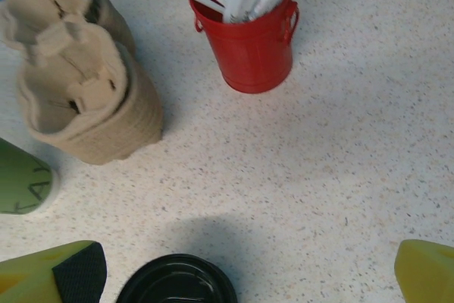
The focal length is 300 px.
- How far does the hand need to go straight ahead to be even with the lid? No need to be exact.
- 4 in
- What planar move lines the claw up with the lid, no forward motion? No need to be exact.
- 2 in left and 6 in down
